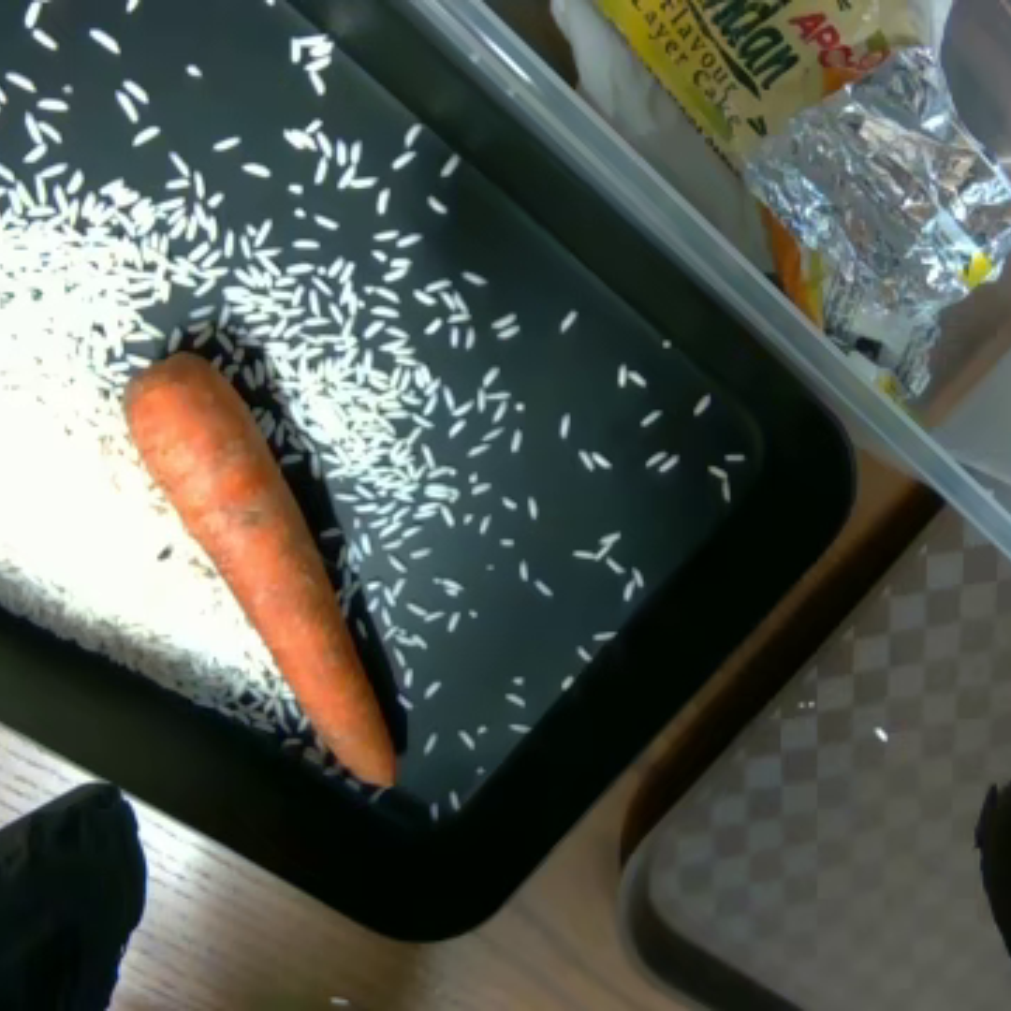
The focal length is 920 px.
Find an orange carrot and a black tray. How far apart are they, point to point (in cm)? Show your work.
Orange carrot: at (195, 433), depth ≈ 21.8 cm
Black tray: at (419, 874), depth ≈ 28.3 cm
Gap in the image plane ≈ 13.9 cm
Depth gap = 28.3 - 21.8 = 6.5 cm
Total distance = √(gap in the image plane² + depth gap²) = √(13.9² + 6.5²) = 15.3 cm
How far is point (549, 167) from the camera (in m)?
0.23
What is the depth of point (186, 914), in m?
0.29
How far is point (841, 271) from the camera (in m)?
0.21
